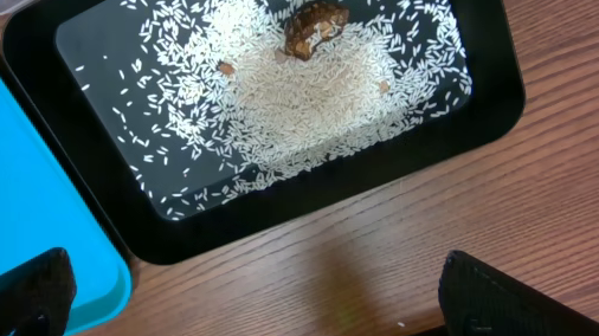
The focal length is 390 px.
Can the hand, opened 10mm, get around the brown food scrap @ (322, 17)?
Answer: no
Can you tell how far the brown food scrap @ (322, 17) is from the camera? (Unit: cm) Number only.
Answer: 23.0
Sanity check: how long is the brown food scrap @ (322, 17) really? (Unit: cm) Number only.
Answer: 4.2
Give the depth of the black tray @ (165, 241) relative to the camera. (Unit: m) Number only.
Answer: 0.288
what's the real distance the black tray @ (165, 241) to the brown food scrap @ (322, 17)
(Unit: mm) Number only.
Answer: 195
